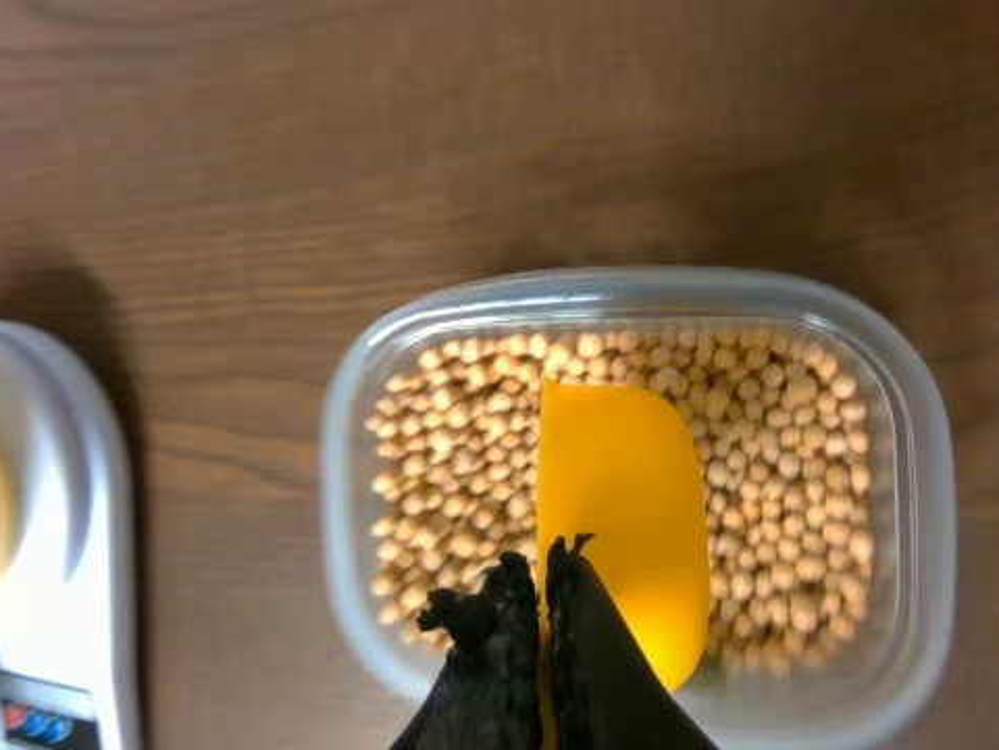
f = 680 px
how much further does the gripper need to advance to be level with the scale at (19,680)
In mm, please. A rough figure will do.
The scale at (19,680): 152 mm.
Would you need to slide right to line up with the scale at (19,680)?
No.
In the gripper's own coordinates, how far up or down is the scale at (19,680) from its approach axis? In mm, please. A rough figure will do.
191 mm down relative to the gripper axis.
